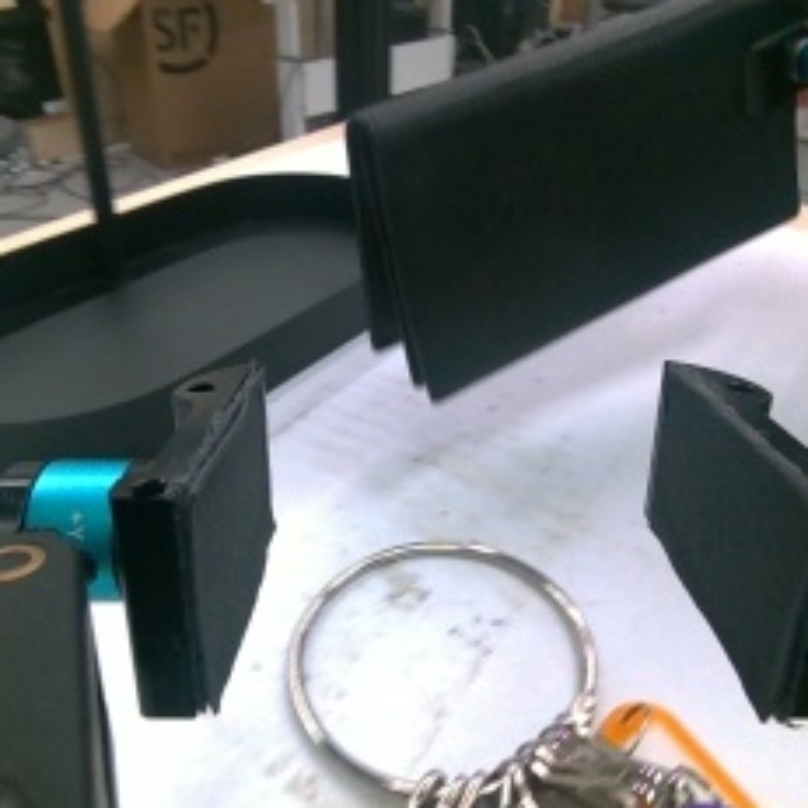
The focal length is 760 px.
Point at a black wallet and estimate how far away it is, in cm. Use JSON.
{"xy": [561, 176], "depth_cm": 25.9}
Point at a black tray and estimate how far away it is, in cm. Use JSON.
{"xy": [26, 358], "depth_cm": 34.8}
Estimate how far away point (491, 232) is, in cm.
25.5
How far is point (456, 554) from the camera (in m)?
0.25
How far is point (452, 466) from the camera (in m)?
0.29
